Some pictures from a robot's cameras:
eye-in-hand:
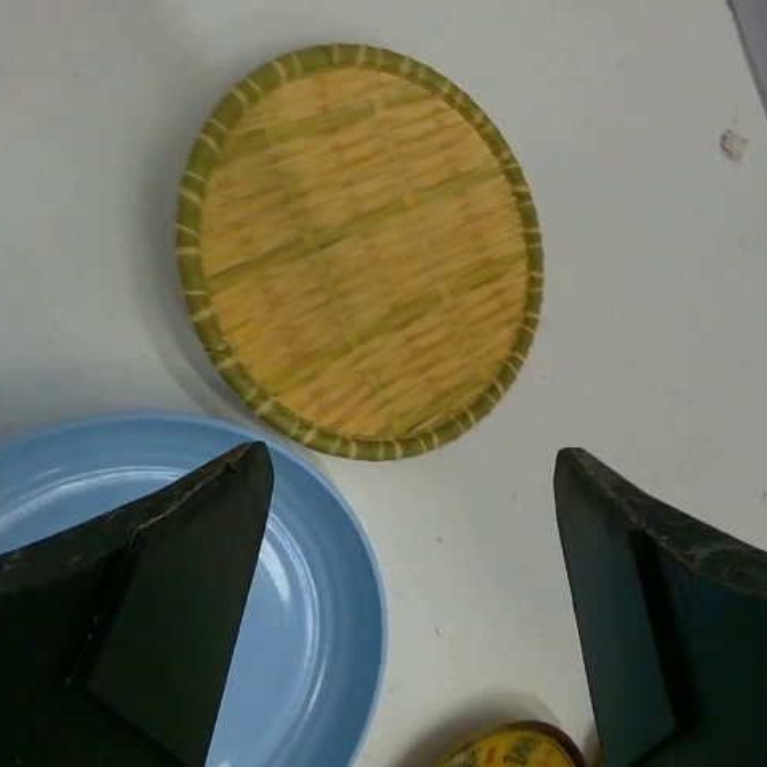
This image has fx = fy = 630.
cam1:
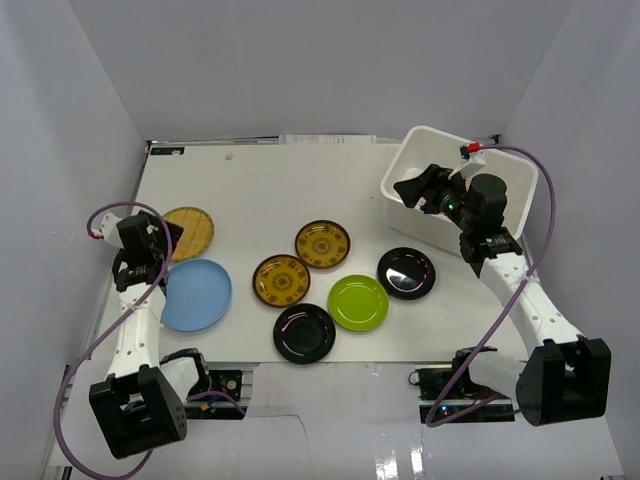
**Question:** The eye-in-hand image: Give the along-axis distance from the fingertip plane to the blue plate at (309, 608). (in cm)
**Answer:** 1.8 cm

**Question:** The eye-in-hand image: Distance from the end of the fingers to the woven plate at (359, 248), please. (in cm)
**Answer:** 15.8 cm

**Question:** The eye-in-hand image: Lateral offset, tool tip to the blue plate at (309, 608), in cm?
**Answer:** left: 4.9 cm

